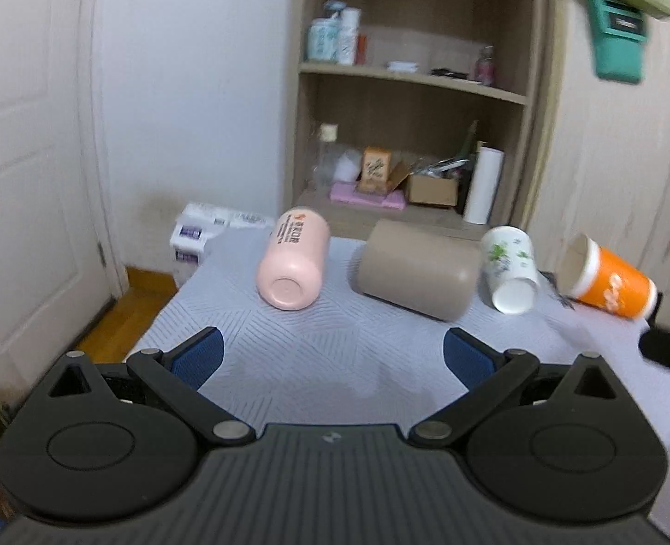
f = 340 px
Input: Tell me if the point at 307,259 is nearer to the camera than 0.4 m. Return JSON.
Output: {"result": true}
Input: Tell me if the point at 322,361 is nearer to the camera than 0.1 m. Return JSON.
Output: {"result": false}
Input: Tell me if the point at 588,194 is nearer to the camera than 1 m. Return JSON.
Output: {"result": true}
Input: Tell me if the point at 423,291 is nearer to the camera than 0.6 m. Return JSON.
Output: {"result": true}
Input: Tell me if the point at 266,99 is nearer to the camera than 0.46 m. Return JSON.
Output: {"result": false}
